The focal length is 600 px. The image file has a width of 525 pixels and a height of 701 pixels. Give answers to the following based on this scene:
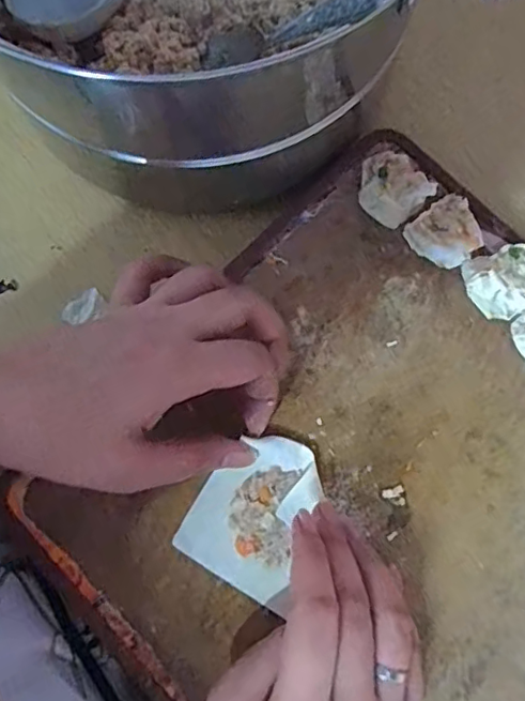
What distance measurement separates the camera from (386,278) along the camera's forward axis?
1.078 ft

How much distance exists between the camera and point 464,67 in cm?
36.8

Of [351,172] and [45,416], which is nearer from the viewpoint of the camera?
[45,416]

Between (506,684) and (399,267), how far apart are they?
8.26 inches

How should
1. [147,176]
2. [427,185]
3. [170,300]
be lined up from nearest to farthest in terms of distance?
[170,300]
[427,185]
[147,176]

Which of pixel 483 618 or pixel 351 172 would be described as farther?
pixel 351 172

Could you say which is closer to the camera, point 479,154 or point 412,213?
point 412,213

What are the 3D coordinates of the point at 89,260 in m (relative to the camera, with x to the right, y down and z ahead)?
(-0.102, -0.053, 0.352)

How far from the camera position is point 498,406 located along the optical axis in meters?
0.32

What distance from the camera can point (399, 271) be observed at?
0.33m

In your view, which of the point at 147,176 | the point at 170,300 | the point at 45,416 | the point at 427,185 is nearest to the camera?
the point at 45,416

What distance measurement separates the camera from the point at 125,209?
35.1 cm

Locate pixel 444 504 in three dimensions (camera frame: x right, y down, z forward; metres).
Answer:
(0.091, 0.077, 0.306)

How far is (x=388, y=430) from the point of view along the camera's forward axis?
12.33 inches

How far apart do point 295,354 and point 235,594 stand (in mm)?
123

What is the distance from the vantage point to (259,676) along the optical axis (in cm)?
25.6

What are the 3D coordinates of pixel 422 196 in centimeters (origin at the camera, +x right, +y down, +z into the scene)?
(8.4, -8.1, 31.4)

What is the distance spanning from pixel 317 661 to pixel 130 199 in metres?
0.26

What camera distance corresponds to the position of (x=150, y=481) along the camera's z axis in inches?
10.56

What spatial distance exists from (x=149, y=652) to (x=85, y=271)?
20.6 centimetres

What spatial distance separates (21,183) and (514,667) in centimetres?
36.8

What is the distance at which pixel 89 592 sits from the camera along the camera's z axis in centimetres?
29.8

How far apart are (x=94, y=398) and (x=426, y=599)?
186 millimetres
